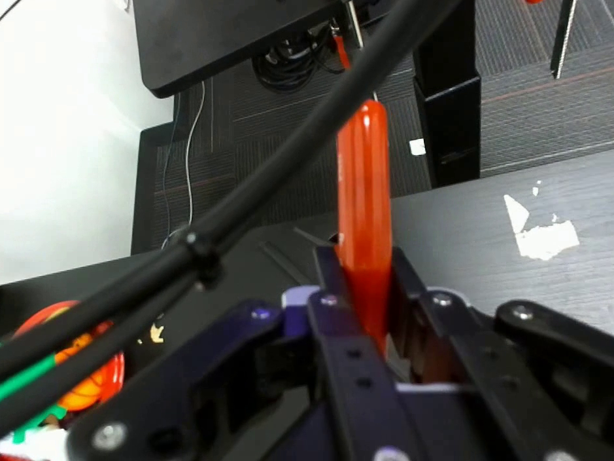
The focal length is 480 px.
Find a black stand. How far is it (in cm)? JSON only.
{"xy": [446, 80], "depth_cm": 64.2}
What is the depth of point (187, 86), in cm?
45.3
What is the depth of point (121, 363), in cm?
51.1
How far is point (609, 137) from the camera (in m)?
1.175
